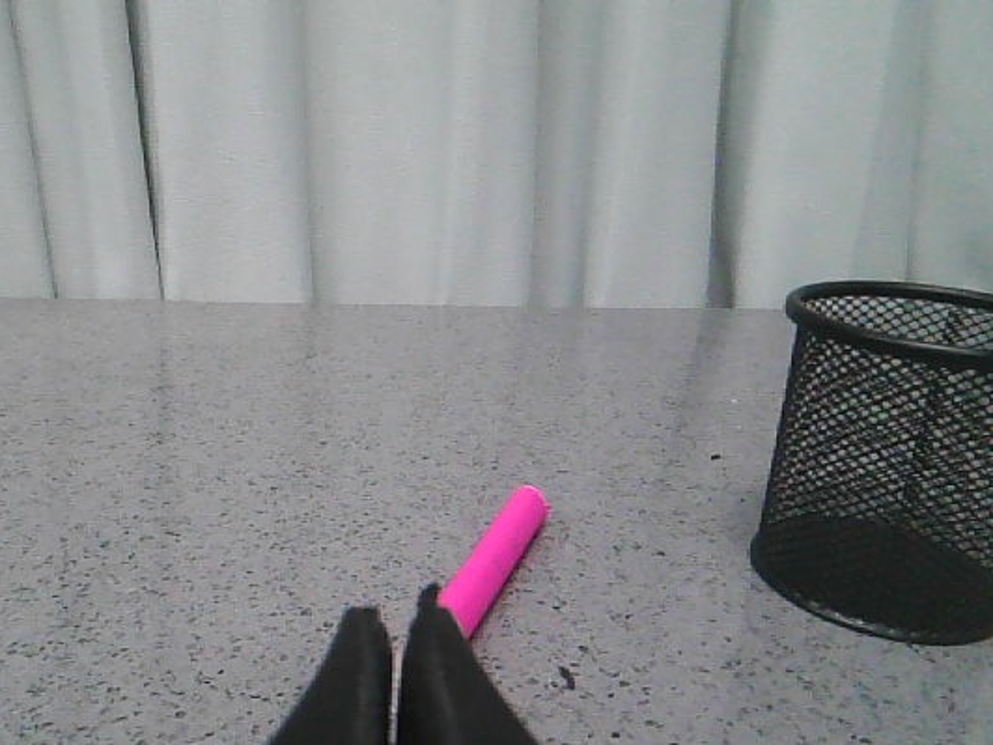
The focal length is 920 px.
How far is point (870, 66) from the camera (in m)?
0.626
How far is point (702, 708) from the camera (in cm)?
26.1
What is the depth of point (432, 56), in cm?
62.2
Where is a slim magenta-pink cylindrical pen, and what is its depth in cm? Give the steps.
Position in the image: (491, 562)
Endpoints: (477, 544), (514, 572)
Apparent size = sqrt((514 - 477)^2 + (572 - 544)^2) = 46 px
Real size ≈ 1.6 cm
Distance from the camera = focal length * real size / apparent size = 920 * 1.6 / 46 = 32.0 cm
